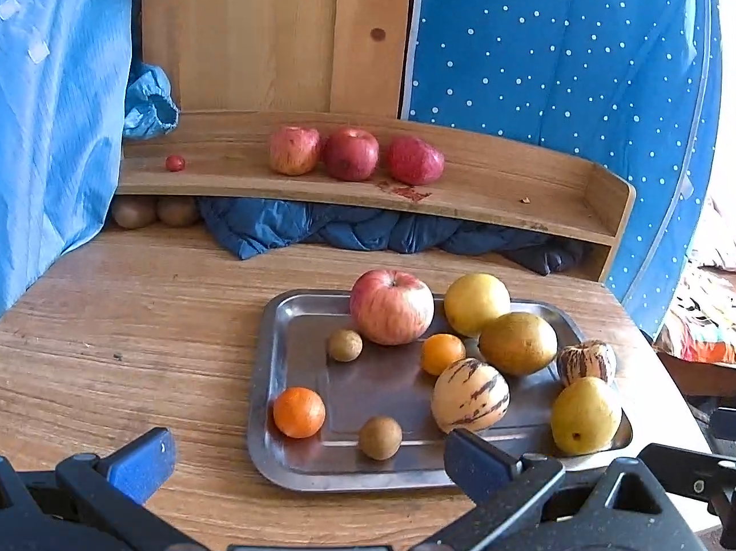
* **foreground pick, the tangerine near (298,411) vs the red apple near (390,303):** The tangerine
* **width across the red apple near (390,303):** 2.6 inches
* **the tangerine near (298,411)_width:** 1.3 inches
* **point-to-point distance the tray near (386,383)–the red apple near (390,303):** 2.4 inches
